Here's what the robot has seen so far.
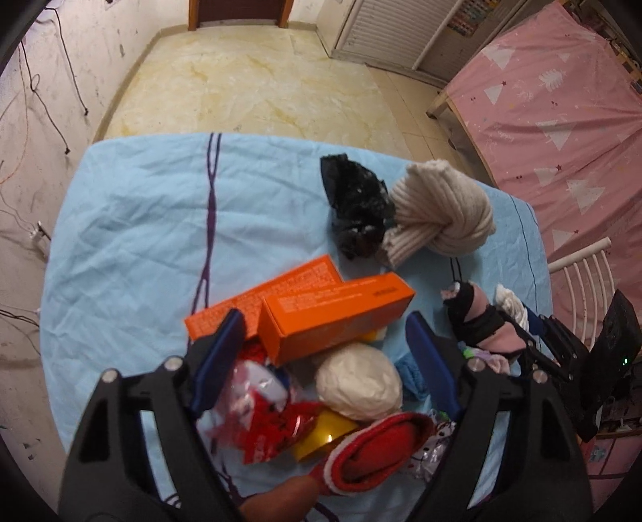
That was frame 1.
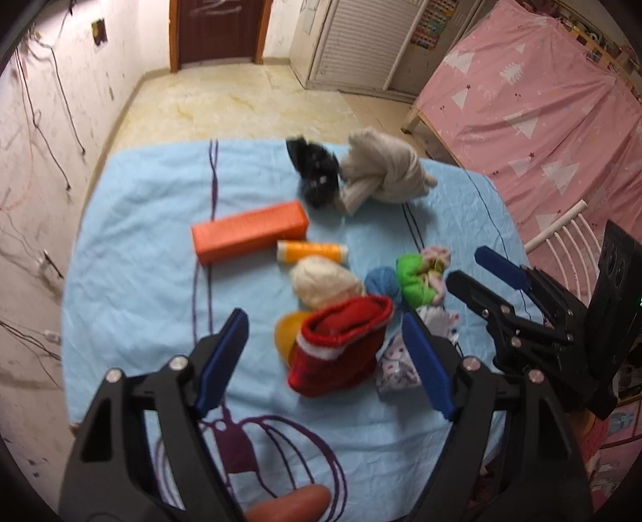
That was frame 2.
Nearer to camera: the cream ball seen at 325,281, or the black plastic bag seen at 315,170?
the cream ball

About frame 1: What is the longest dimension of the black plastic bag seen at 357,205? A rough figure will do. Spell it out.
six centimetres

